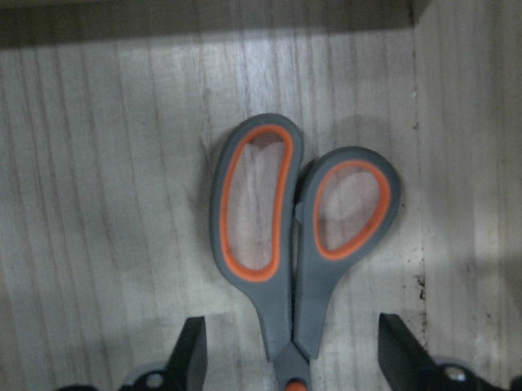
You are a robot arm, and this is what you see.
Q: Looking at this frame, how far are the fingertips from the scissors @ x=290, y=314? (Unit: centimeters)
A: 0.7 cm
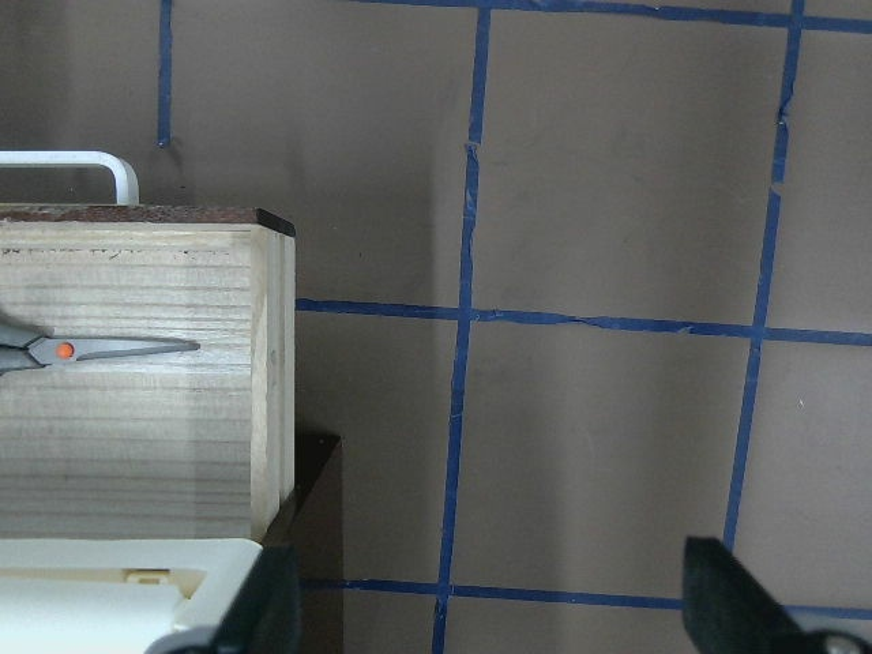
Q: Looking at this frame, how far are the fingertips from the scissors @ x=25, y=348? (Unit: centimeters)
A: 36.2 cm
